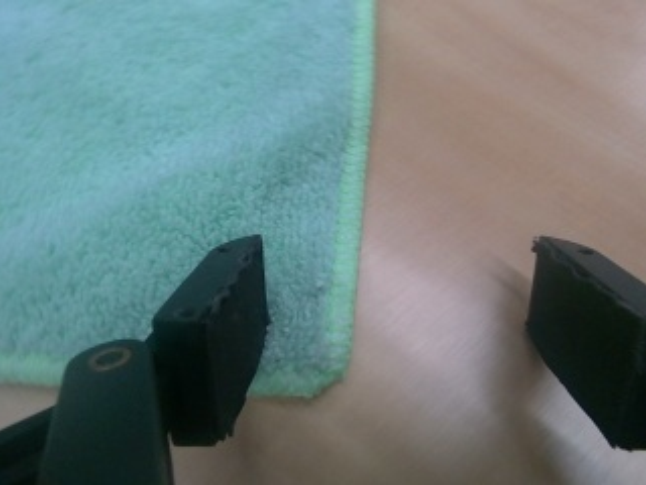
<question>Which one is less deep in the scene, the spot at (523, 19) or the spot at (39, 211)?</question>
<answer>spot at (39, 211)</answer>
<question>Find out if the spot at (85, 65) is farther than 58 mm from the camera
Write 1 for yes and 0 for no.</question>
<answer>1</answer>
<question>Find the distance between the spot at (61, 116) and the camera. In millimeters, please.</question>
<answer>124</answer>
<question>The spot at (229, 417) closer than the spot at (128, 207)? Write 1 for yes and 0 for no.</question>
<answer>1</answer>
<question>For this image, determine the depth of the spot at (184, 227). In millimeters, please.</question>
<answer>104</answer>
